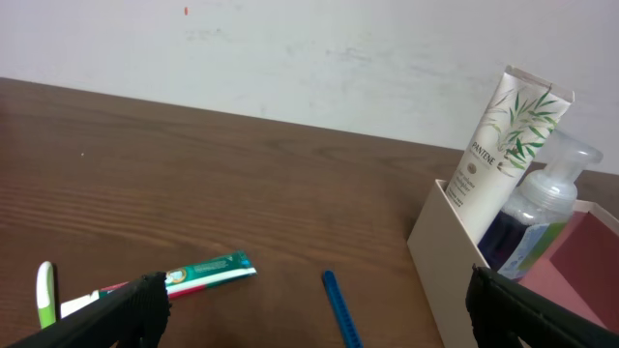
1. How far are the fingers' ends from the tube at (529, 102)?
around 23.3 centimeters
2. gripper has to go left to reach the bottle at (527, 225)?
no
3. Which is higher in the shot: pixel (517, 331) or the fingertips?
the fingertips
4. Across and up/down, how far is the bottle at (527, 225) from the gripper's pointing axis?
19.4 centimeters to the right, 9.2 centimeters down
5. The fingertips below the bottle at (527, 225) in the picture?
yes
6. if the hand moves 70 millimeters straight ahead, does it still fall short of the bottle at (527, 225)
yes
